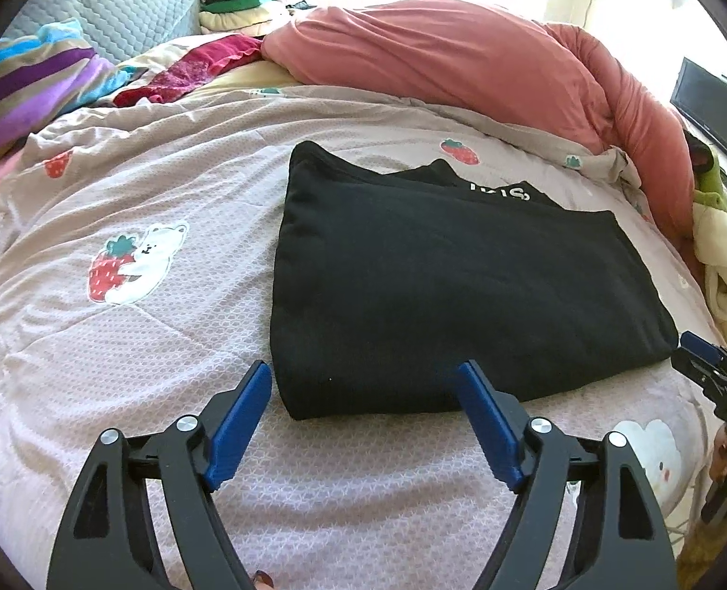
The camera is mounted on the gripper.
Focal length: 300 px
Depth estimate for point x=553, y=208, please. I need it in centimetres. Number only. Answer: 28.8
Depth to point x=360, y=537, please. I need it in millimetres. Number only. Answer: 95
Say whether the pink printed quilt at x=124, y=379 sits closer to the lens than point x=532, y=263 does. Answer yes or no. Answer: Yes
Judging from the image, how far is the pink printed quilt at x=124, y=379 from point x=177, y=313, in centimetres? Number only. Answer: 5.4
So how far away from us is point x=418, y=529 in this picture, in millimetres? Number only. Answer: 100
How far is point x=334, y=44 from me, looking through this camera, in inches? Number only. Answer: 15.5
